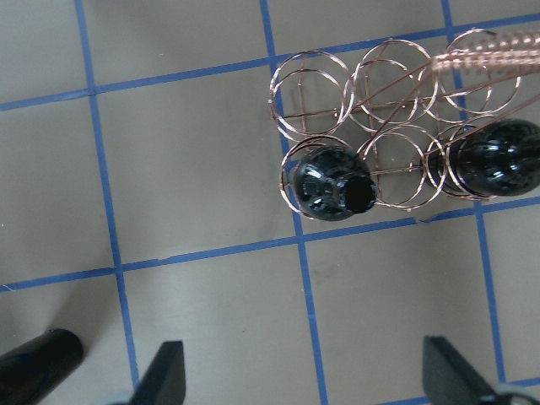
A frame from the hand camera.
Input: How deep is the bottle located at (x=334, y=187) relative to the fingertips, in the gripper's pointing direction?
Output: I'd say 13.0 centimeters.
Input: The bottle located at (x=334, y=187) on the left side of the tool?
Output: no
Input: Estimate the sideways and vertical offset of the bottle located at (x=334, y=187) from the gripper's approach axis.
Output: You'd move 3.3 centimeters right and 5.4 centimeters up.
